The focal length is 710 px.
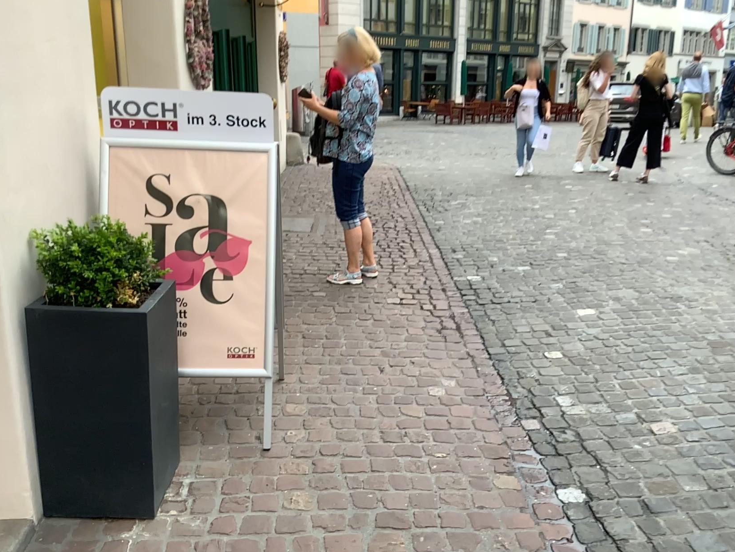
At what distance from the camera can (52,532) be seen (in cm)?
222

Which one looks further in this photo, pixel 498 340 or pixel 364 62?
pixel 364 62

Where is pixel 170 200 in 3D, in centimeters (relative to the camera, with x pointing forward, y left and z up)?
(273, 75, 29)

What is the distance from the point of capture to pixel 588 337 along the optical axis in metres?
3.94

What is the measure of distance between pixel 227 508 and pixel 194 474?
0.25 m

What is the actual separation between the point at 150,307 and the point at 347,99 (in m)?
2.74

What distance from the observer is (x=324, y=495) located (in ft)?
8.06

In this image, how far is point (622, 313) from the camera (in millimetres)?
4280

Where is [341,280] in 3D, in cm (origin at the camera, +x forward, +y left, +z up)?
(495, 18, -3)

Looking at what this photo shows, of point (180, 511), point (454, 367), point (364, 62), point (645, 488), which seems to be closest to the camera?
point (180, 511)

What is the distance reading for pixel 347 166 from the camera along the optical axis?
4.73m

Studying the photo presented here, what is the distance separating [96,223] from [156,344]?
45cm

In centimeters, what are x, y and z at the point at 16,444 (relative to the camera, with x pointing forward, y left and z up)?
(216, 105, -51)

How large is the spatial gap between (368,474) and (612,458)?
95 cm

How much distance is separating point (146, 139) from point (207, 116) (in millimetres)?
244

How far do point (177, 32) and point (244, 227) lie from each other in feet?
6.74

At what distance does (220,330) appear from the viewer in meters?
2.73

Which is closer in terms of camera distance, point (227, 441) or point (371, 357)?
point (227, 441)

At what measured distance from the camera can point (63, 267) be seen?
7.07 ft

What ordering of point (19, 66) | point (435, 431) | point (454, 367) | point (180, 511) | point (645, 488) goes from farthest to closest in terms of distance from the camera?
1. point (454, 367)
2. point (435, 431)
3. point (645, 488)
4. point (180, 511)
5. point (19, 66)

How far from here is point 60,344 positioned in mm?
2157

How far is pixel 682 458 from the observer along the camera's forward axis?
269 cm

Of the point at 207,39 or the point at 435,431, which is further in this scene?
the point at 207,39
